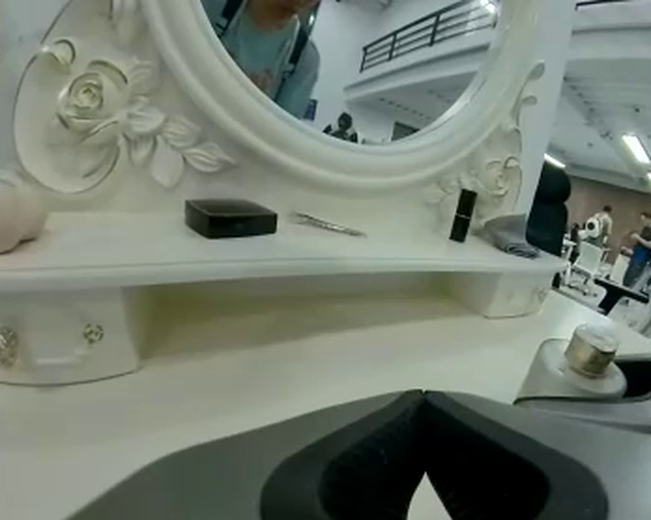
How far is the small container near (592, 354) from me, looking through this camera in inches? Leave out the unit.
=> 4.5
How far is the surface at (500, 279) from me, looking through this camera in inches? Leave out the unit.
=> 12.4
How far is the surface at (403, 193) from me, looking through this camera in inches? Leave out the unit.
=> 13.4
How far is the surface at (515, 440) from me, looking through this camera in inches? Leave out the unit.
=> 2.2
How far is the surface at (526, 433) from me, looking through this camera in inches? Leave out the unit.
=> 2.3
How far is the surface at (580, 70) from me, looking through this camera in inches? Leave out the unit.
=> 65.9
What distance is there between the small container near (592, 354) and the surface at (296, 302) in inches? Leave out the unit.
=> 11.2
